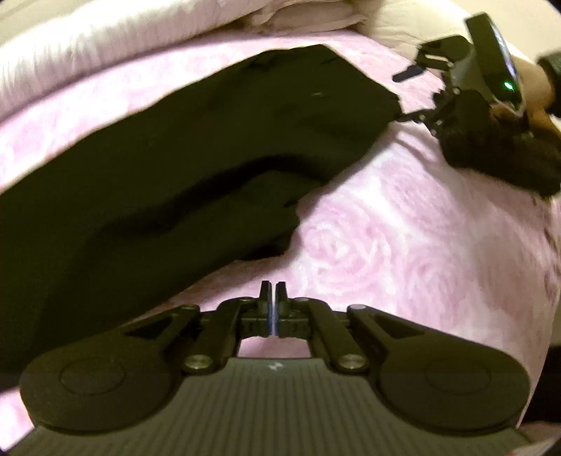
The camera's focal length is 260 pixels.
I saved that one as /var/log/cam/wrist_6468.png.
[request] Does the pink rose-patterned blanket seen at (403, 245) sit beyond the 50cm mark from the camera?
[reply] No
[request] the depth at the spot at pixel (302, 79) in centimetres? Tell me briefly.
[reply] It's roughly 32.3cm from the lens.
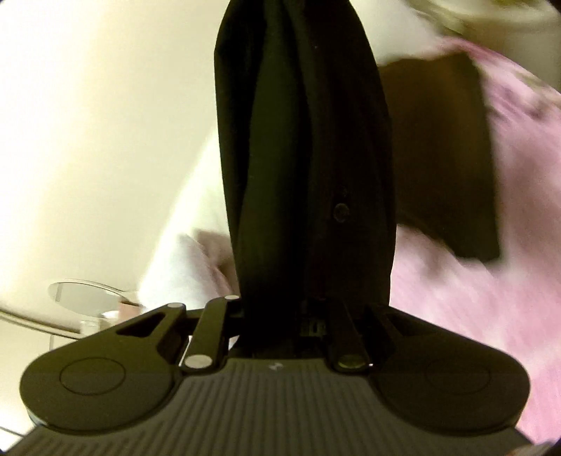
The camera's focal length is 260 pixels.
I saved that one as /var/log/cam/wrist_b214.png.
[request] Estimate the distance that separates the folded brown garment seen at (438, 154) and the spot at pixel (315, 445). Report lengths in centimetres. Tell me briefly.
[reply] It comes to 33.7cm.
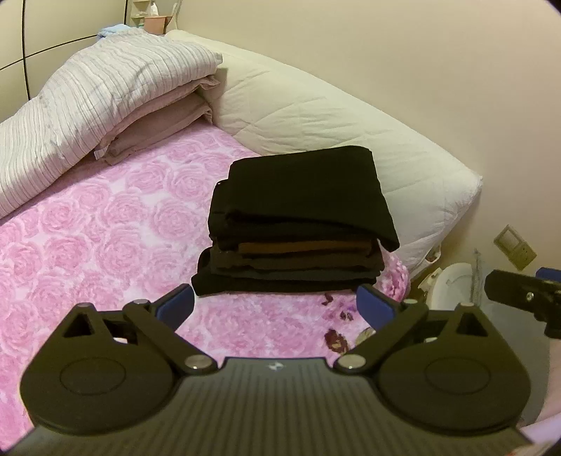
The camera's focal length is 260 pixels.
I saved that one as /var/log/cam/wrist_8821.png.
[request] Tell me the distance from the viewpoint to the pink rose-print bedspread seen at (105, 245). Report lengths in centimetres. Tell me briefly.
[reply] Maybe 51.5cm.
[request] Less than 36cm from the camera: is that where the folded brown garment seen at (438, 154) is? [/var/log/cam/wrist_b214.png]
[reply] Yes
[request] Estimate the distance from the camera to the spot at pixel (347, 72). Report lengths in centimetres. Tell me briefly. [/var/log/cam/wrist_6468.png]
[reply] About 35.0cm from the camera.
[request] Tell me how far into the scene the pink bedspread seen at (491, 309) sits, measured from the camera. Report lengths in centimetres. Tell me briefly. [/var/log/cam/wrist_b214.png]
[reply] Roughly 29.6cm from the viewpoint.
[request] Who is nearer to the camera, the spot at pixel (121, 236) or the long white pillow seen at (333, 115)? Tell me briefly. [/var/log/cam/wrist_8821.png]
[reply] The spot at pixel (121, 236) is nearer.
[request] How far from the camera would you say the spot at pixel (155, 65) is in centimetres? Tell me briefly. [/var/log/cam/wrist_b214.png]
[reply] Somewhere near 55.3cm.
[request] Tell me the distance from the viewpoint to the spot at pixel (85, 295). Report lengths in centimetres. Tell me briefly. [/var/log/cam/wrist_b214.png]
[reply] Depth: 108.8cm.
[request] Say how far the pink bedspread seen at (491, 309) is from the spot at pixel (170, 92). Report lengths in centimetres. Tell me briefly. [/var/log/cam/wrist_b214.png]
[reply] I get 87.7cm.
